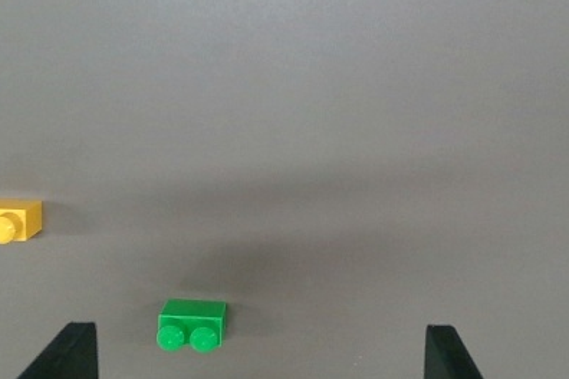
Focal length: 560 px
Q1. To shift a digital zoom from framing the green brick @ (197,322) to framing the yellow block @ (5,221), which horizontal direction must the view pan in the image, right or left?
A1. left

Q2. After flipping this image so top swaps with bottom, is the yellow block @ (5,221) on the left or right?
A2. left

Q3. In the camera's view, which direction should the gripper travel to get farther from the green brick @ (197,322), right or left?
A3. right

